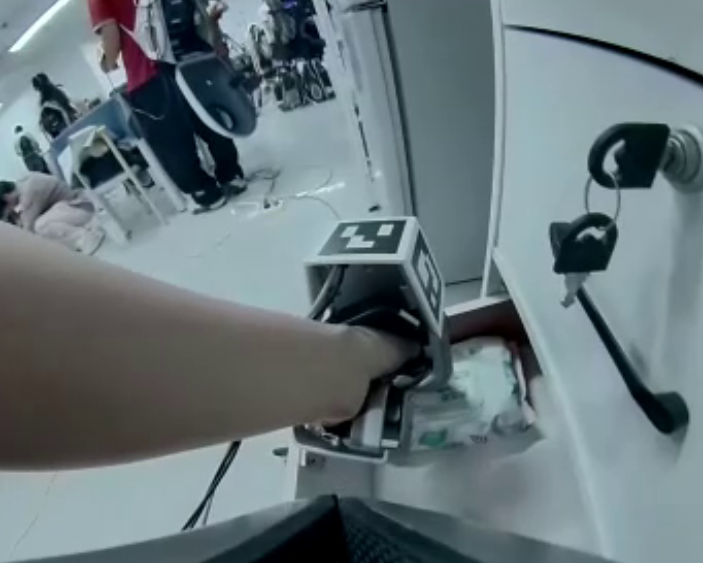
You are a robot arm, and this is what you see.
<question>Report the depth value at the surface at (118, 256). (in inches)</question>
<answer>I'd say 68.4 in.</answer>
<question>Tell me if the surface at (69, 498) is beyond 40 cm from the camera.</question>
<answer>yes</answer>
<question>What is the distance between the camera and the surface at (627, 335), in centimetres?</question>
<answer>It's 10.8 cm away.</answer>
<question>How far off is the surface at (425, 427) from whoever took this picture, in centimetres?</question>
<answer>I'd estimate 29.4 cm.</answer>
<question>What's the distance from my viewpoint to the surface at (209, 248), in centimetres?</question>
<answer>It's 143.0 cm away.</answer>
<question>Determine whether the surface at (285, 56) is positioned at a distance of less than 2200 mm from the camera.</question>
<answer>no</answer>
